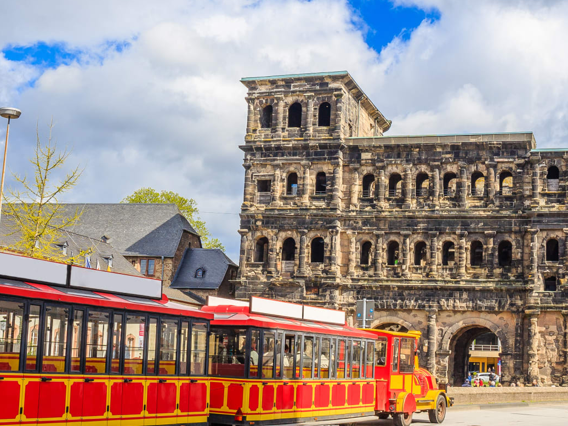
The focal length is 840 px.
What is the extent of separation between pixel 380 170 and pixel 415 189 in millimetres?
2410

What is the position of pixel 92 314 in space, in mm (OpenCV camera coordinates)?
(-3010, 1593, 13040)

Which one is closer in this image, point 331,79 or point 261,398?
point 261,398

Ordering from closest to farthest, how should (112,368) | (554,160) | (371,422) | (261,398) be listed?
(112,368), (261,398), (371,422), (554,160)

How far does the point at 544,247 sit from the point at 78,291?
39893 millimetres

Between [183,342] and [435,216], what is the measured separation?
36769mm

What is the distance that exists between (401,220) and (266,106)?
10.9 meters

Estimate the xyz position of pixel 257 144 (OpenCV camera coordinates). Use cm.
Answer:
(-165, -422, 5164)

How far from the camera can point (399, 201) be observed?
5102cm

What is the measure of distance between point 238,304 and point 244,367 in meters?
1.95

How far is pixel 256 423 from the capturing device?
16.3 meters

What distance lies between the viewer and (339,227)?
165ft

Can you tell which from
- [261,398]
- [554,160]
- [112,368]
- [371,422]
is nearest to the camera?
[112,368]

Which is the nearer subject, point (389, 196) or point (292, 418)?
point (292, 418)

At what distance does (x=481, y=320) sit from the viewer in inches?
1913

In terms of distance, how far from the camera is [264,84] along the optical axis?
2047 inches

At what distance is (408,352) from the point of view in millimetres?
22124

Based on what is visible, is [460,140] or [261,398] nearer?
[261,398]

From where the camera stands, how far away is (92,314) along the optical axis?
13048 millimetres

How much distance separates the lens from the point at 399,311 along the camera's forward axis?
163ft

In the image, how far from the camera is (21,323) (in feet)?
38.9

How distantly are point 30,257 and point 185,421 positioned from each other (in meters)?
4.42

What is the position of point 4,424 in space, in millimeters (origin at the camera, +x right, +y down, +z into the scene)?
(-3855, 2907, 11379)
